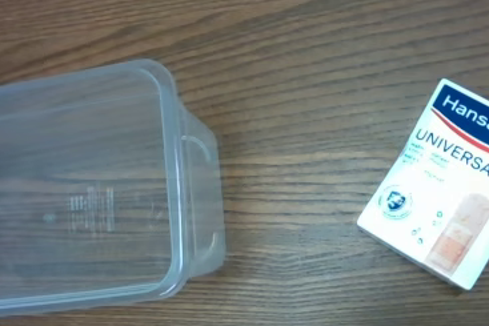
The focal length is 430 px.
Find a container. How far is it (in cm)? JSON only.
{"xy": [68, 157], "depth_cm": 35.6}
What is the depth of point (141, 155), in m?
0.343
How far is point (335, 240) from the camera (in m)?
0.309
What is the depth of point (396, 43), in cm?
31.2
